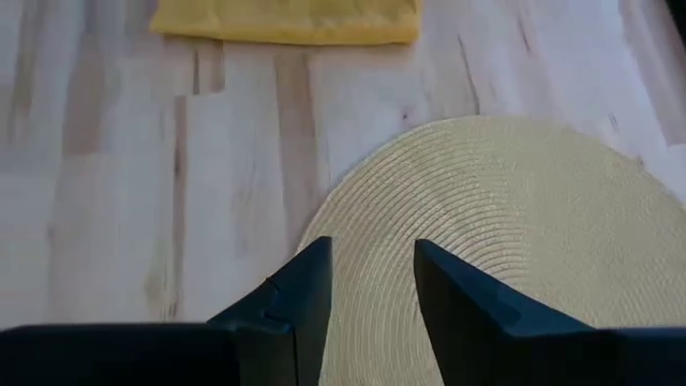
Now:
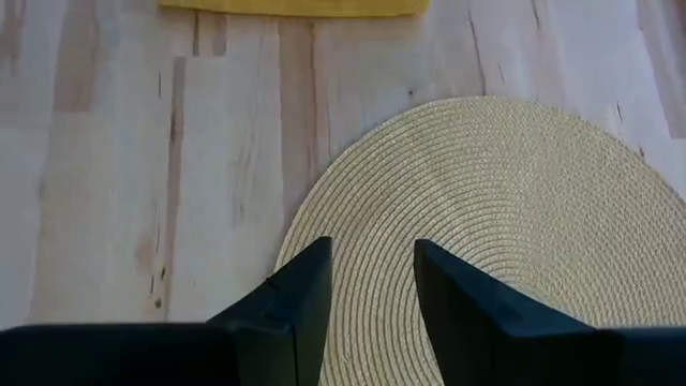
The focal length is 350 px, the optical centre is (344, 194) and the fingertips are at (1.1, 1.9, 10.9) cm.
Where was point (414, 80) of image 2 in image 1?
[408, 104]
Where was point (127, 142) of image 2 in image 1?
[133, 180]
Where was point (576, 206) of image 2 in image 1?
[577, 218]
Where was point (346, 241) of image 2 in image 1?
[352, 265]
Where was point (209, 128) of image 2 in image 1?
[212, 162]
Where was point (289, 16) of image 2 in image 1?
[284, 44]
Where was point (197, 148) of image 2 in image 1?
[202, 181]
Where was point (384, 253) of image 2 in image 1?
[388, 277]
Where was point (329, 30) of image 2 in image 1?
[322, 57]
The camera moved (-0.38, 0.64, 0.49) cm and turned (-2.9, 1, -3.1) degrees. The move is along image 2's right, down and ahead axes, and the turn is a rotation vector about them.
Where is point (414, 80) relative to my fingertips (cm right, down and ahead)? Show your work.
Same point in image 1: (408, 104)
Lens distortion: small
With the camera's turn undone = (408, 104) rotated by (2.9, -1, 3.1) degrees = (408, 89)
Shift in y = 89 - 80 = 9 px, too small to triangulate
Depth by eye ≈ 30.0 cm
Right of the camera = (x - centre x) · depth / focal length = (414 - 344) · 30.0 / 350 = 6.0 cm
Down from the camera = (y - centre y) · depth / focal length = (80 - 194) · 30.0 / 350 = -9.8 cm
Offset = (right, down, depth) - fingertips = (6.0, -9.8, 30.0) - (1.1, 1.9, 10.9) = (4.9, -11.7, 19.1) cm
Would closing now pinch that exact spot? no
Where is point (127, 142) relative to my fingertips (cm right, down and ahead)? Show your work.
Same point in image 1: (133, 180)
Lens distortion: small
With the camera's turn undone = (133, 180) rotated by (2.9, -1, 3.1) degrees = (125, 150)
Shift in y = 150 - 142 = 8 px, too small to triangulate
Depth by eye ≈ 26.9 cm
Right of the camera ≈ -16.9 cm
Down from the camera ≈ -4.1 cm
Offset = (right, down, depth) - fingertips = (-16.9, -4.1, 26.9) - (1.1, 1.9, 10.9) = (-18.0, -6.0, 16.0) cm
Would closing now pinch that exact spot? no
